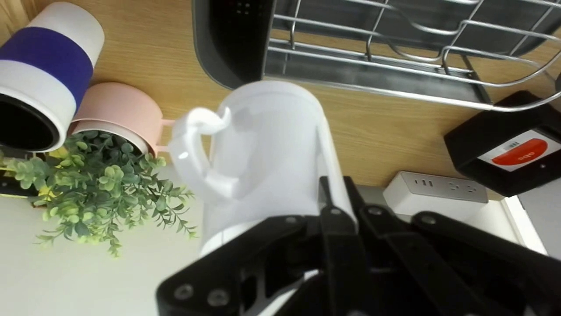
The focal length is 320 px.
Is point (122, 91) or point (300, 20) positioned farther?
point (122, 91)

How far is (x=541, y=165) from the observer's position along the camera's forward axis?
0.567 metres

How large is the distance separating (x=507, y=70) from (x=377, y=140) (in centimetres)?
21.5

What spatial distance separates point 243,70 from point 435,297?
0.251 metres

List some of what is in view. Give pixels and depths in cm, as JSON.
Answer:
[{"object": "cup", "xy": [272, 141], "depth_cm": 15.5}]

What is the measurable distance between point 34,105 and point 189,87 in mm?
213

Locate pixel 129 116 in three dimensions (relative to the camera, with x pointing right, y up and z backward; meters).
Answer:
(-0.204, 0.059, -0.435)

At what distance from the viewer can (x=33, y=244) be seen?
57.0 centimetres

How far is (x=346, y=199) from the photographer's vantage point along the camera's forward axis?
141mm

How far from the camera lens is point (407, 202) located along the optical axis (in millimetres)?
655

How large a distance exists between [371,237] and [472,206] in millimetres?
663

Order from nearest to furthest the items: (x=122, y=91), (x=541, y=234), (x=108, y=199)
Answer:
(x=108, y=199)
(x=122, y=91)
(x=541, y=234)

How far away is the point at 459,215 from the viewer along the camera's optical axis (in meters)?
0.700

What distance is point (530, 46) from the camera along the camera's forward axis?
0.371m

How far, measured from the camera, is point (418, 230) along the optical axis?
0.117 m

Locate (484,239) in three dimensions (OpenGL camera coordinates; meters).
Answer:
(0.069, -0.027, -0.109)

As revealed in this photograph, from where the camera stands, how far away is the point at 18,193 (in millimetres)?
501
